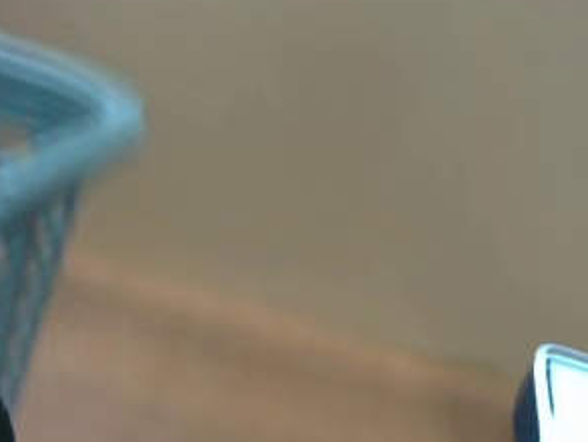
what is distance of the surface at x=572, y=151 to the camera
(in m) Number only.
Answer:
0.621
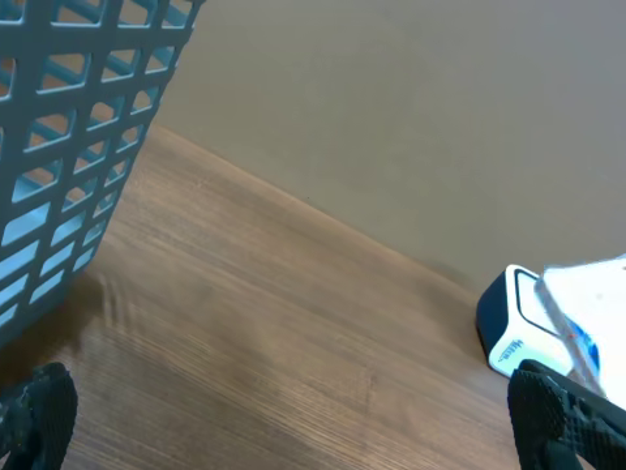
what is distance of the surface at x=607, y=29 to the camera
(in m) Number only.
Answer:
0.493
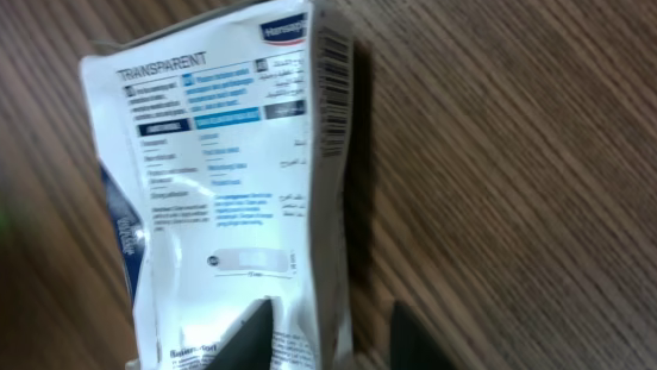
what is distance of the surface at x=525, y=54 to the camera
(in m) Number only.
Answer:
0.093
